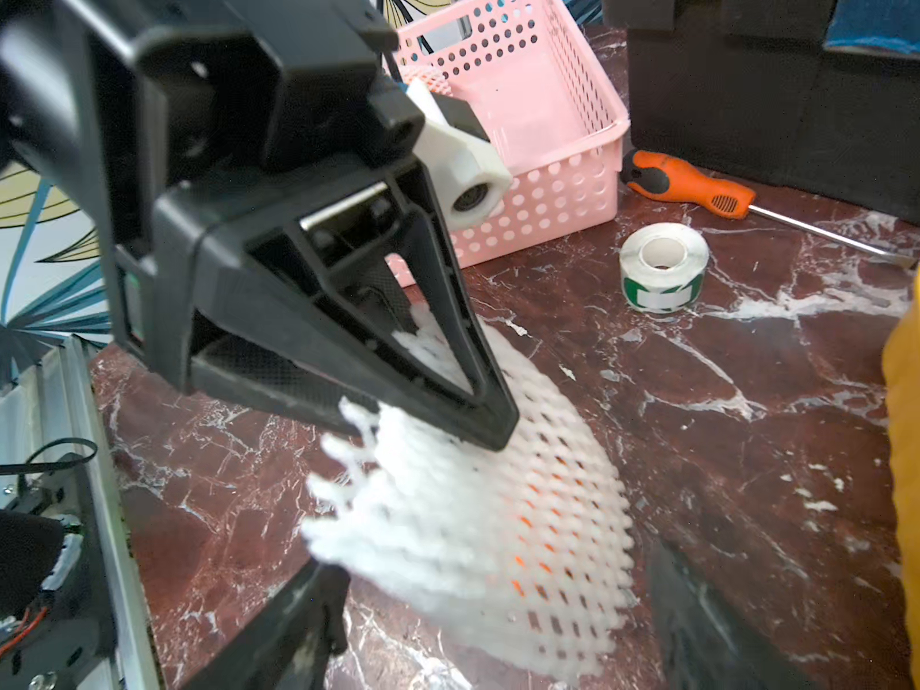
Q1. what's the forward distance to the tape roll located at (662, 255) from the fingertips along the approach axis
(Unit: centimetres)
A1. approximately 19.8 cm

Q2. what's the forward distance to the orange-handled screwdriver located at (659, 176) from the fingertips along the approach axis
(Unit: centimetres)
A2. approximately 25.7 cm

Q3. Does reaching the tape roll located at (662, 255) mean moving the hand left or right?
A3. right

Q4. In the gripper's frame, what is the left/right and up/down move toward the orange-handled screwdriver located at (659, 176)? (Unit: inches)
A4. right: 4.9 in, then up: 2.4 in

